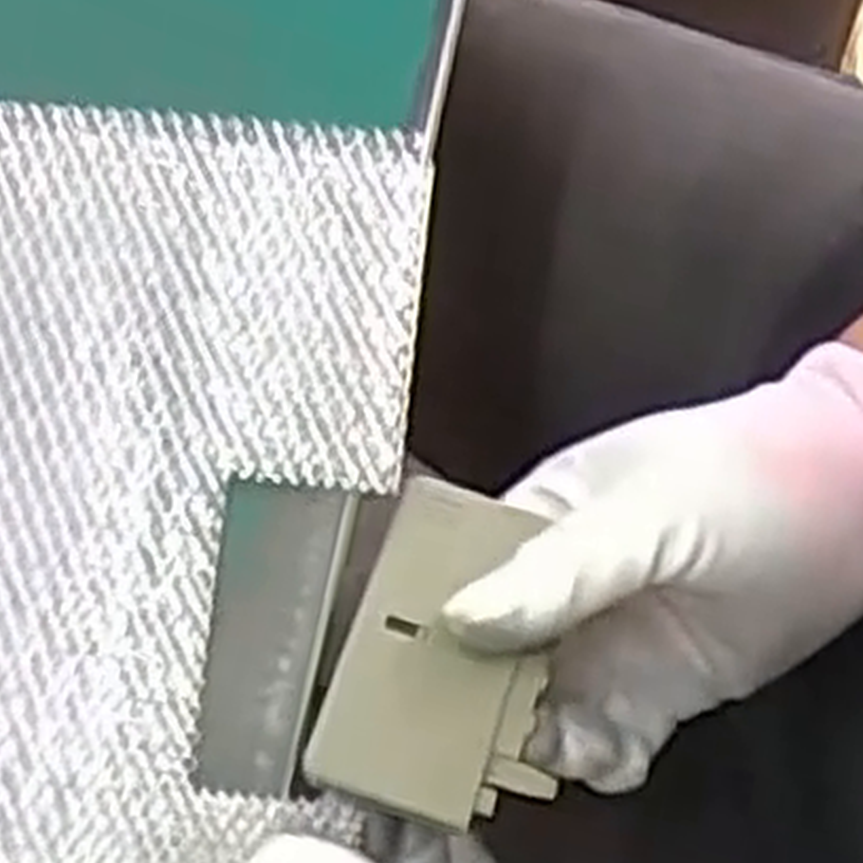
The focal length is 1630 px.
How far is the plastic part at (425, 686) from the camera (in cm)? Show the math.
Opposite edges: (431, 478), (431, 826)
True size: about 8.5 cm
Size in pixels = 826 - 478 = 348 px
Distance = focal length * true size / size in pixels = 1630 * 8.5 / 348 = 39.8 cm
